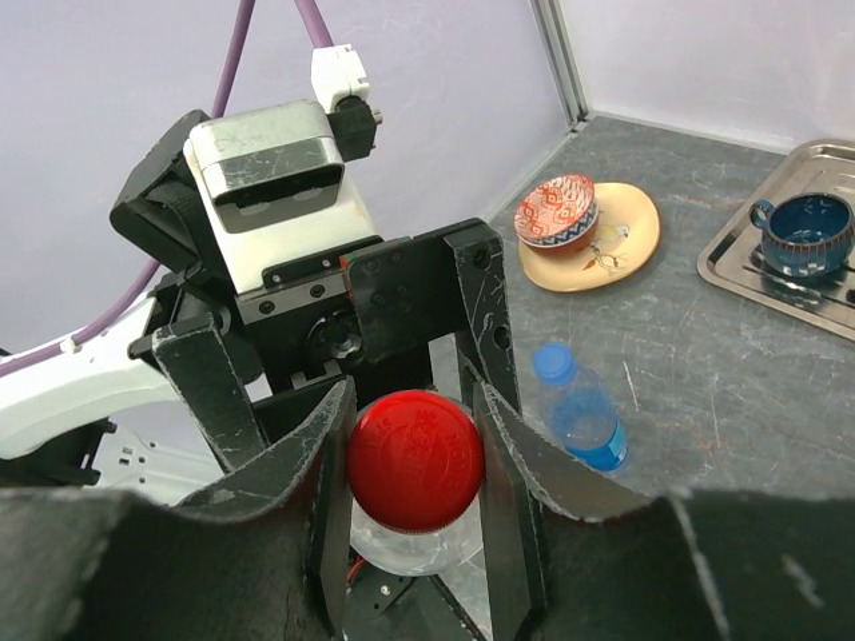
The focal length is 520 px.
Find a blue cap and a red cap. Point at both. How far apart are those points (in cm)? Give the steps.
Blue cap: pixel (553, 361), depth ≈ 41.9 cm
Red cap: pixel (414, 448), depth ≈ 11.4 cm
Offset across the image ≈ 10.6 cm
Depth offset = 41.9 - 11.4 = 30.5 cm
Distance = √(offset across the image² + depth offset²) = √(10.6² + 30.5²) = 32.3 cm
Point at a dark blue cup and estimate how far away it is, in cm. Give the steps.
Location: (808, 233)
Opposite edges: (798, 195), (810, 275)
Span in pixels = √((810 - 798)² + (275 - 195)²) = 81 px
True span ≈ 9.1 cm
Depth = focal length · true span / span in pixels = 520 · 9.1 / 81 = 58.4 cm
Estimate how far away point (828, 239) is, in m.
0.534
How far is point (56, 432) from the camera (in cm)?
36.9
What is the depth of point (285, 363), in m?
0.211
